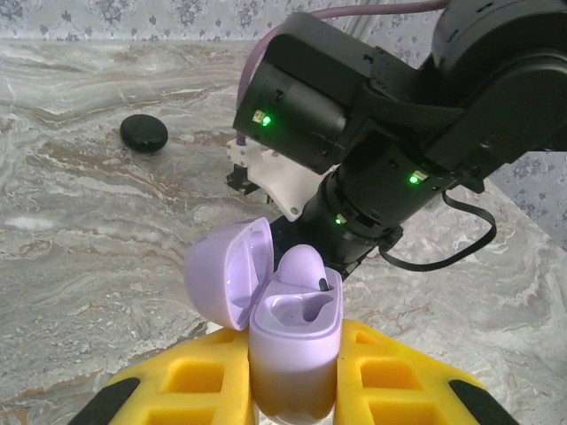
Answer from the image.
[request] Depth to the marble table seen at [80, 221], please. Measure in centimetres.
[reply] 30cm
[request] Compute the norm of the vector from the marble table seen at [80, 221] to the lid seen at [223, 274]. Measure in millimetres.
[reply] 290mm
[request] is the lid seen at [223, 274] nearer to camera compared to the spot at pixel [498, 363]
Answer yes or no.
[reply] yes
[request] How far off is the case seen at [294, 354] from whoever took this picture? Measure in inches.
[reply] 3in
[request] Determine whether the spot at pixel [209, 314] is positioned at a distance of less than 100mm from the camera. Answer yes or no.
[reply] yes
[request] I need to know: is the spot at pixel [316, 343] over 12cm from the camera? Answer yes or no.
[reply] no
